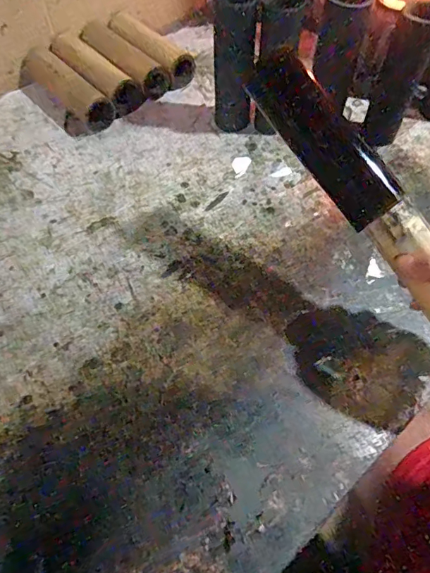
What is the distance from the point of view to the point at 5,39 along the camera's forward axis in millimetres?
656

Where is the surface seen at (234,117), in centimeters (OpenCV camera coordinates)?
(2.9, -25.1, 64.6)

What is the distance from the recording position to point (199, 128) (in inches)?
25.72

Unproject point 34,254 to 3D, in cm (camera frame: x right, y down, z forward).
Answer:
(-21.9, -3.9, 52.6)

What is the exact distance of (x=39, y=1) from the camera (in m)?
0.657

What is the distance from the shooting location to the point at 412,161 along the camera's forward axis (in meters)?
0.617

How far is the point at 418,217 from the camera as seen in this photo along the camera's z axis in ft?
1.228

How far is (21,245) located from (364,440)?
1.453 feet

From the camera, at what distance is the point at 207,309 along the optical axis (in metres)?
0.485

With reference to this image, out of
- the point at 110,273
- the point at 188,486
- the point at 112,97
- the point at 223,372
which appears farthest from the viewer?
the point at 112,97

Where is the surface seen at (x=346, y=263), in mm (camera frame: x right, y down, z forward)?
(158, -28, 523)

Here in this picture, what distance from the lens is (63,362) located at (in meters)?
0.448

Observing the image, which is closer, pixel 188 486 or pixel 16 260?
pixel 188 486

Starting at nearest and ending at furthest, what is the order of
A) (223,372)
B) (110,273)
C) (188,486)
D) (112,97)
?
1. (188,486)
2. (223,372)
3. (110,273)
4. (112,97)

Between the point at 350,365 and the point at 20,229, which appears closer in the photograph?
the point at 350,365

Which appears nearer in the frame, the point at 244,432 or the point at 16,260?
the point at 244,432

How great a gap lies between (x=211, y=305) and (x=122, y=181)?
0.232m

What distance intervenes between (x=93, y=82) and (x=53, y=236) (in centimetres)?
25.4

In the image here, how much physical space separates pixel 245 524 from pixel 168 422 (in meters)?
0.111

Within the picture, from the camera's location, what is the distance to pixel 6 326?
0.470 metres

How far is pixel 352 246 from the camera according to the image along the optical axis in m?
0.536

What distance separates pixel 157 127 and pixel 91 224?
0.662ft

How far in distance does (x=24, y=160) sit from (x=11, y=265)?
0.601 ft
